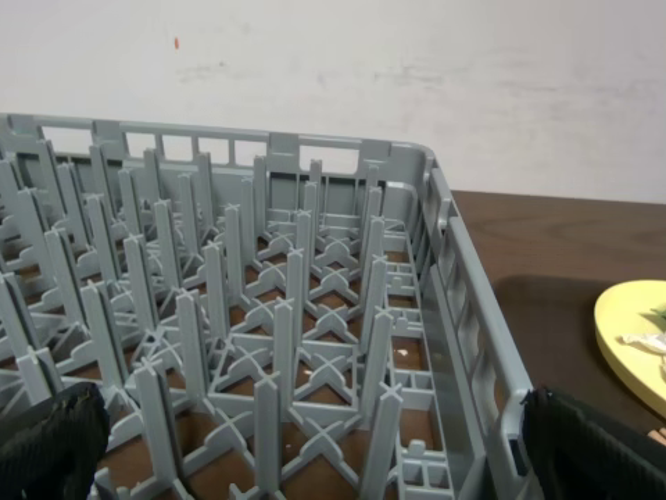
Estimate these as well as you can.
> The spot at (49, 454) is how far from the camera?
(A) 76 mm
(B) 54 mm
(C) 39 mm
(A) 76 mm
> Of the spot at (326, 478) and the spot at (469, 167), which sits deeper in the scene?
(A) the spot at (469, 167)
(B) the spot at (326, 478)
(A) the spot at (469, 167)
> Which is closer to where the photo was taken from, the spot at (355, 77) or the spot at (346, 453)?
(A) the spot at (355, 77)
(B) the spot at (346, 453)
(B) the spot at (346, 453)
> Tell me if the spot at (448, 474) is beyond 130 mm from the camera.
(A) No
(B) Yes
(B) Yes
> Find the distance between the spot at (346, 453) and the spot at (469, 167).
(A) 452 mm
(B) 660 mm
(A) 452 mm
